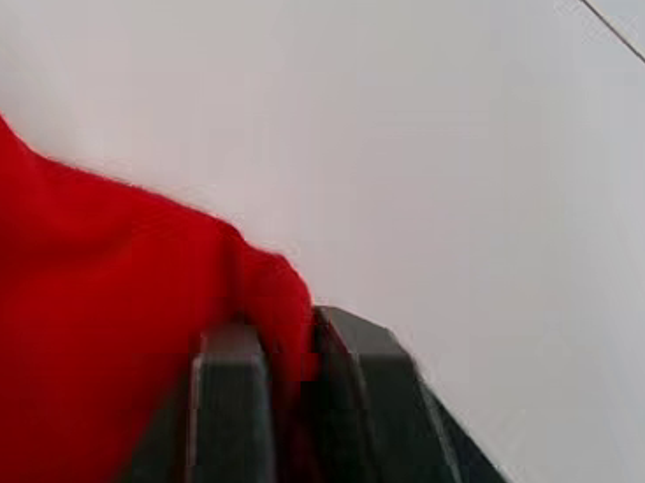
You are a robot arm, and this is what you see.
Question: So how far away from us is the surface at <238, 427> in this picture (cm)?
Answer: 6.6 centimetres

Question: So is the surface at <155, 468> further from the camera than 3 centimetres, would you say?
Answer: Yes

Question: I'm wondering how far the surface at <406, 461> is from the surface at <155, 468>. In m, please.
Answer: 0.024 metres

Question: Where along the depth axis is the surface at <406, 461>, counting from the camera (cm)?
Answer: 6.4 centimetres

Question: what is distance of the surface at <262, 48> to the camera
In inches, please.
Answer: 4.8 inches

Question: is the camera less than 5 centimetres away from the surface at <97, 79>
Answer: No

